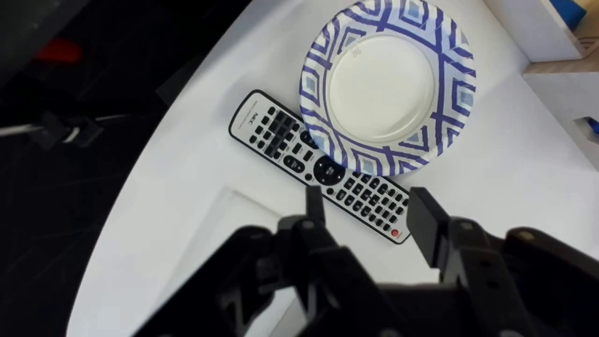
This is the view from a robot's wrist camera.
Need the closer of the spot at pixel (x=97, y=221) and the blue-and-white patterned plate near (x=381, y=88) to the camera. The blue-and-white patterned plate near (x=381, y=88), I think.
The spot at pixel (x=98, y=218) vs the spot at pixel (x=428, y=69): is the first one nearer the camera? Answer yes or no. no
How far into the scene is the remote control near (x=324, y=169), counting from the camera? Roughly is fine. I'd estimate 32 centimetres.
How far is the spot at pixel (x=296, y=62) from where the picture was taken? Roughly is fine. 32 centimetres.
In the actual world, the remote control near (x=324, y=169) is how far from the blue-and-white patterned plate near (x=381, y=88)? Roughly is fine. About 9 centimetres, straight-line.
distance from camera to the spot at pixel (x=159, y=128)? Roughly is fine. The depth is 33 centimetres.
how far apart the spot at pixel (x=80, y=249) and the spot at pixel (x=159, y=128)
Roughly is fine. My estimate is 108 centimetres.
